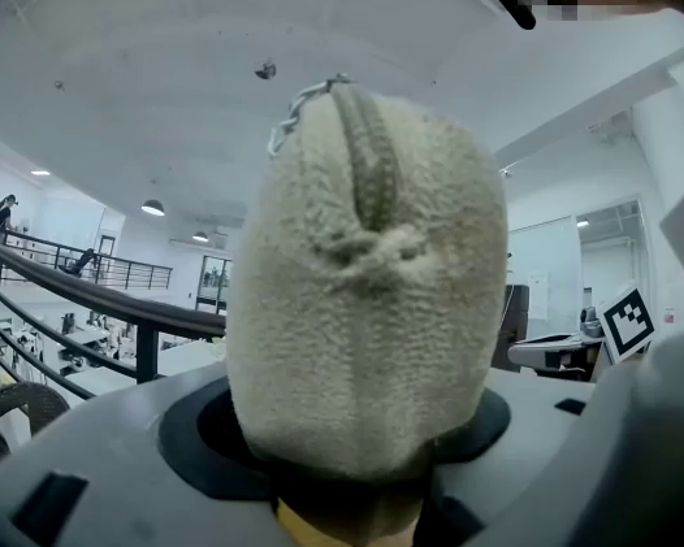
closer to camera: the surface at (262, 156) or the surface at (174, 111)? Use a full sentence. When the surface at (262, 156) and the surface at (174, 111) are compared by distance to the camera, the closer is the surface at (174, 111).
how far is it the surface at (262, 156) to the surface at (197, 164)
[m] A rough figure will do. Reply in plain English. Straight-line distance, the surface at (262, 156) to the surface at (197, 164): 1.4 m.
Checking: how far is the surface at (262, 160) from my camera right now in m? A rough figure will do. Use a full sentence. The camera is separated from the surface at (262, 160) by 3.0 m.
